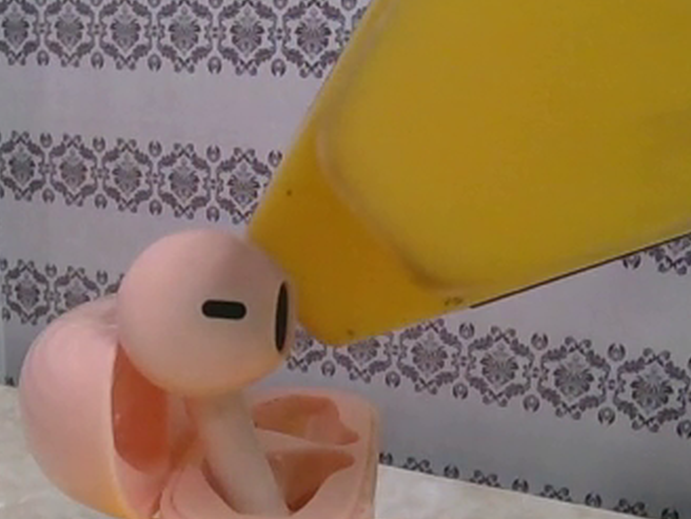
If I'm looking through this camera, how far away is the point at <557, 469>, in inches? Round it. 29
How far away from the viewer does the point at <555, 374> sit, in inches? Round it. 28
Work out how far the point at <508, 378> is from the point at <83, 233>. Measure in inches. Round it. 17
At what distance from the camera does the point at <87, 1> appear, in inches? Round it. 29
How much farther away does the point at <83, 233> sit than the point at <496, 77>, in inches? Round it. 30
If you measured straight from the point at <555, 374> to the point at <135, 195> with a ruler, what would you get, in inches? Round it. 16
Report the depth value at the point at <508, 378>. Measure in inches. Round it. 28
